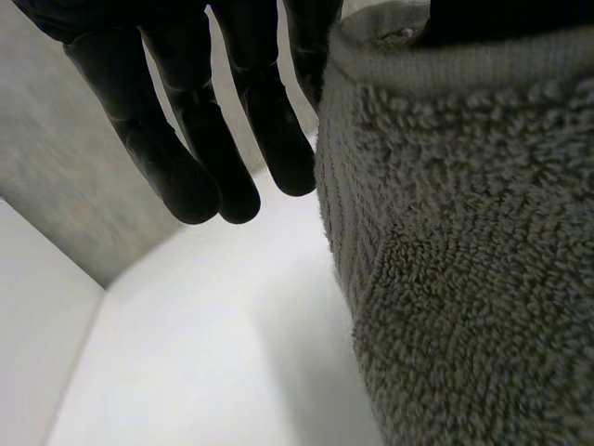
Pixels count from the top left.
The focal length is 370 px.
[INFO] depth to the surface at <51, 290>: 53 centimetres.
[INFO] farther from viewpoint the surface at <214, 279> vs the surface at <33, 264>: The surface at <33, 264>.
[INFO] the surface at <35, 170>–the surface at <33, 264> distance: 16 centimetres.
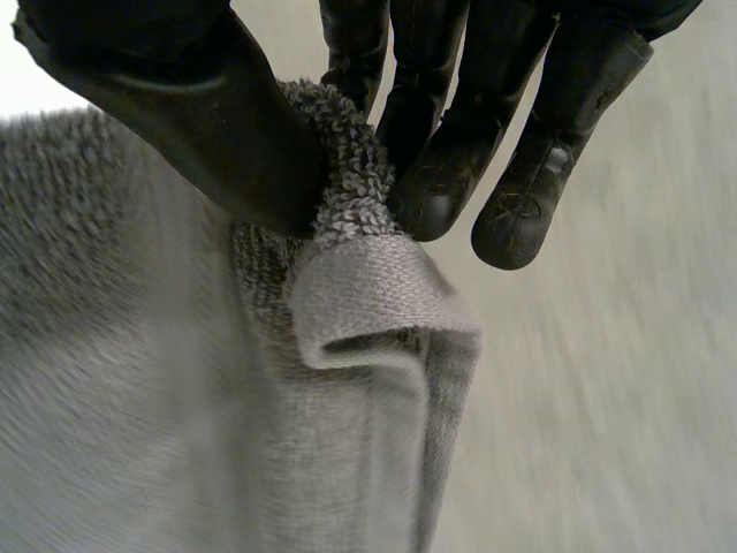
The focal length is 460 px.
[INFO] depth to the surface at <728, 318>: 47 centimetres.
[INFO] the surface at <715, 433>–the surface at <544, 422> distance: 17 centimetres.
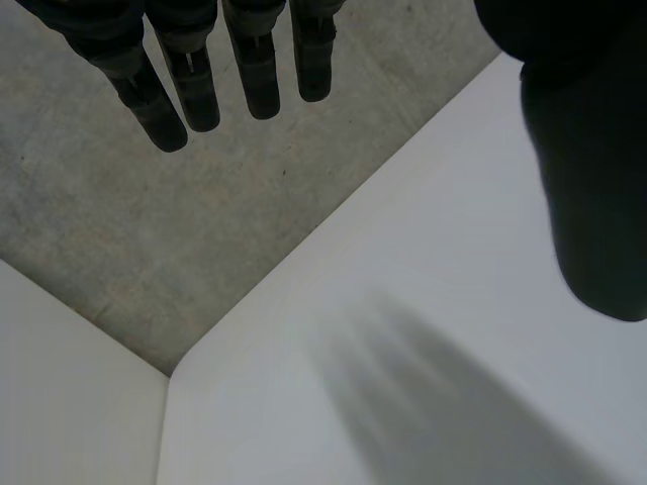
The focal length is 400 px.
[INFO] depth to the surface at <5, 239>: 52 centimetres.
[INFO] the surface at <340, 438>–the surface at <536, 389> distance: 14 centimetres.
